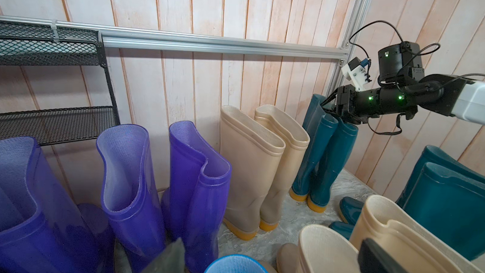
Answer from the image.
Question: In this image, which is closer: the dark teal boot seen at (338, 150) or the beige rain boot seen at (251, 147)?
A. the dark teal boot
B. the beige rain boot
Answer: B

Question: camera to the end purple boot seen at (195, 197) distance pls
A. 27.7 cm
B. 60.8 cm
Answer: A

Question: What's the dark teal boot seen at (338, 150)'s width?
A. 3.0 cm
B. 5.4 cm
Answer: B

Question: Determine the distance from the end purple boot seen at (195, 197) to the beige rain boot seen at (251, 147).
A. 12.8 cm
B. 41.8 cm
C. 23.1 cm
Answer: A

